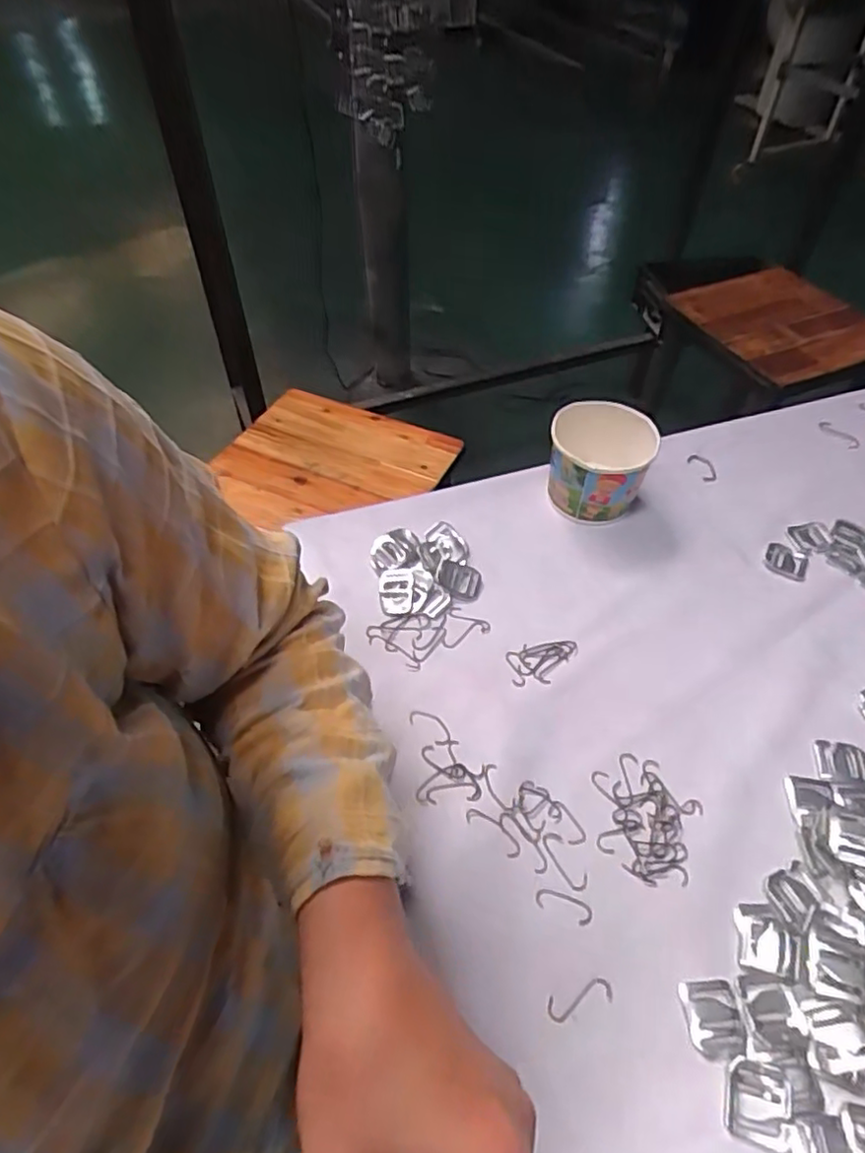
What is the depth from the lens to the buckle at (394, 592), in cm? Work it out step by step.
Opposite edges: (396, 568), (396, 616)
Real span across the view ≈ 4.0 cm
Span in the image = 616 - 568 = 48 px
Focal length ≈ 650 px
Depth = focal length × real span / span in the image = 650 × 4.0 / 48 = 54.2 cm
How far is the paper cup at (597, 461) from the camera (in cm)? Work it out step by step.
Opposite edges: (600, 400), (600, 523)
Real span across the view ≈ 11.3 cm
Span in the image = 523 - 400 = 123 px
Depth = focal length × real span / span in the image = 650 × 11.3 / 123 = 59.7 cm
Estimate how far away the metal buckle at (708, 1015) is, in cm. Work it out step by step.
Opposite edges: (703, 981), (724, 1062)
Real span across the view ≈ 4.7 cm
Span in the image = √((724 - 703)² + (1062 - 981)²) = 84 px
Depth = focal length × real span / span in the image = 650 × 4.7 / 84 = 36.4 cm
